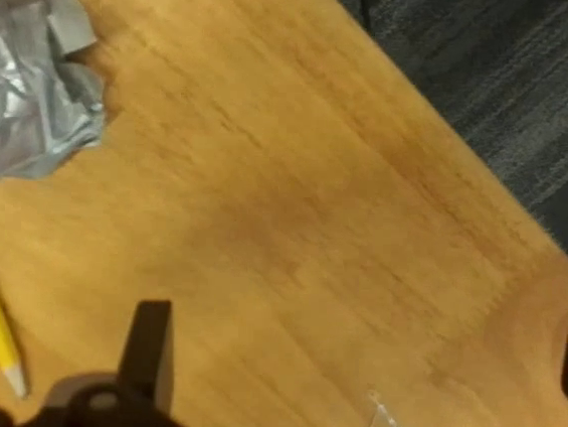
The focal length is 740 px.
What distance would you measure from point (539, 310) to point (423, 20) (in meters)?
0.957

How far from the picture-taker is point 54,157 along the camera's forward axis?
0.674 ft

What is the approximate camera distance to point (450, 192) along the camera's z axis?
0.819 feet

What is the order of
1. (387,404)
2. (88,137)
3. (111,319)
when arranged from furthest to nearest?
1. (387,404)
2. (111,319)
3. (88,137)

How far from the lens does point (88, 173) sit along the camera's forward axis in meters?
0.225

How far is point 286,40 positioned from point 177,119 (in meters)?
0.041

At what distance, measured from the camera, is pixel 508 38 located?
119.3cm

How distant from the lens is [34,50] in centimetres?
19.0

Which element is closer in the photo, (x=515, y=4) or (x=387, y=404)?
(x=387, y=404)

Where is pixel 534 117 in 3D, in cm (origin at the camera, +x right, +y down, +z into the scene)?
(40.7, -15.7, 124.1)

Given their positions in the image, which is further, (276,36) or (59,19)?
(276,36)

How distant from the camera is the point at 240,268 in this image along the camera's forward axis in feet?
0.798

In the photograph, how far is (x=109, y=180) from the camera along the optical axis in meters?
0.227

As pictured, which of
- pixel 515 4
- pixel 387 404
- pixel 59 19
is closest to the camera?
pixel 59 19

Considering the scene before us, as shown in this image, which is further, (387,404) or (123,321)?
(387,404)

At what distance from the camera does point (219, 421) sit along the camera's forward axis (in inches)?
10.15

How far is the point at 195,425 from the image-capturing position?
257mm

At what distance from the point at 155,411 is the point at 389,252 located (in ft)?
0.498

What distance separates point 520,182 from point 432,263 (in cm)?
107.8

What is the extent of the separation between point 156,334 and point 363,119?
123 mm

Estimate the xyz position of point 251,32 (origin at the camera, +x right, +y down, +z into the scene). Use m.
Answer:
(-0.010, -0.054, 0.223)

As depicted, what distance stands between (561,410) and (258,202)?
5.63 inches

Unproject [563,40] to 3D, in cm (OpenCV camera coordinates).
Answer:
(44.2, -27.4, 121.1)
